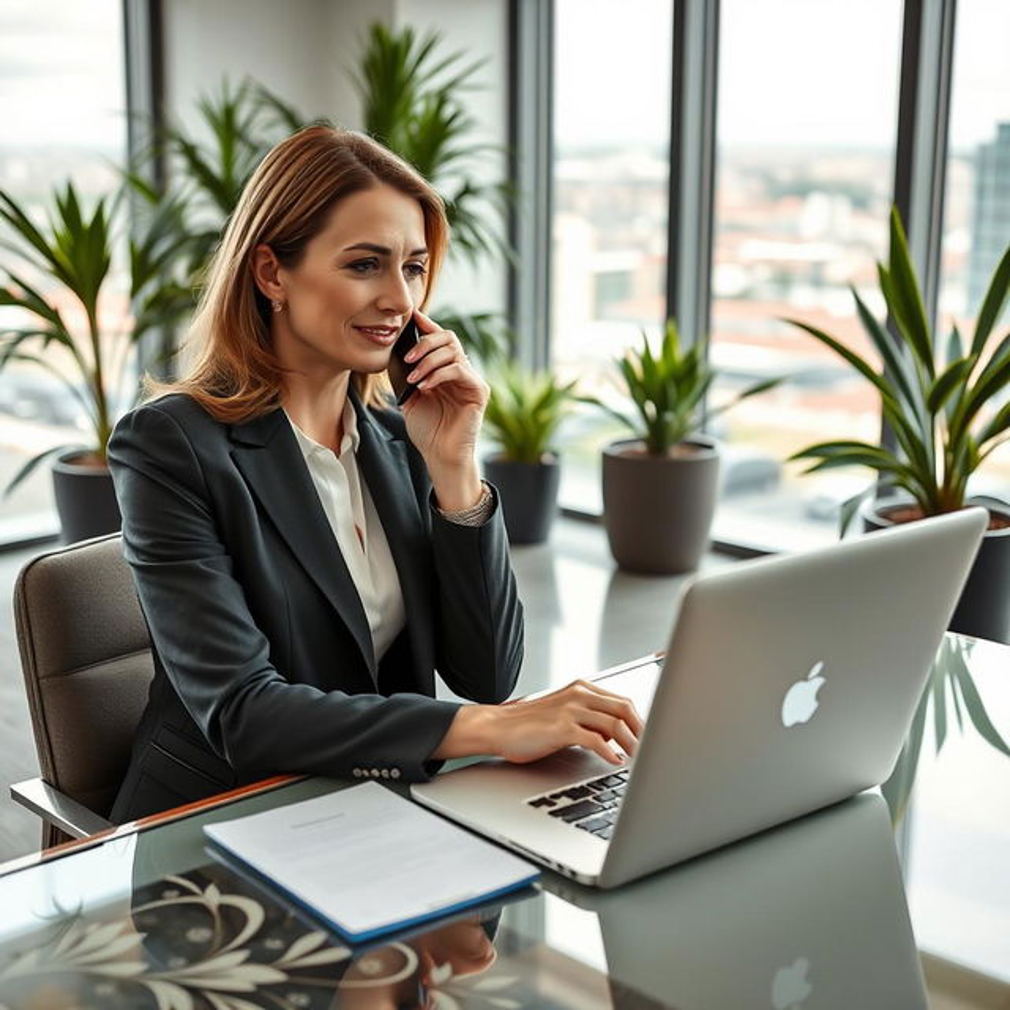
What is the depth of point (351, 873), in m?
1.319
